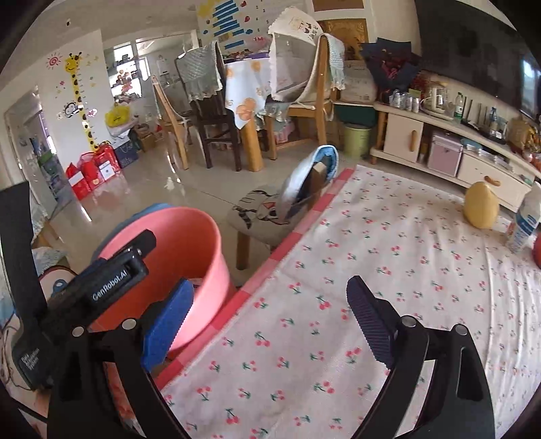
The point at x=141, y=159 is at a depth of 239 cm.
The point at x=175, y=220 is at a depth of 30 cm.
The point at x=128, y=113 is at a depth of 211 cm.
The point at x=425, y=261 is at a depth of 22 cm.
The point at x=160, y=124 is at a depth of 160 cm.
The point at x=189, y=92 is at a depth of 112 cm.
